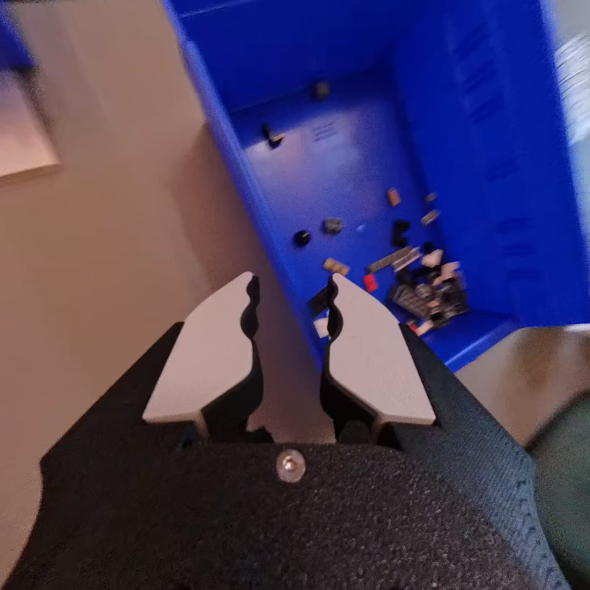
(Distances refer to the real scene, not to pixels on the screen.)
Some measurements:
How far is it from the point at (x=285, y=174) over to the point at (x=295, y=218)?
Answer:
3.8 cm.
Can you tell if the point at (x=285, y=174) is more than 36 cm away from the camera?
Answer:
No.
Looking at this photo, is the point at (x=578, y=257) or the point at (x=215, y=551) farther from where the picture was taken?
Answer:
The point at (x=578, y=257).
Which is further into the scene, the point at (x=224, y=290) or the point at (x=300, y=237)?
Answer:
The point at (x=300, y=237).
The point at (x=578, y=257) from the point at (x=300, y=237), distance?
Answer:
20.8 cm.
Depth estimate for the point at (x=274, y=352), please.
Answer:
22.8 cm.
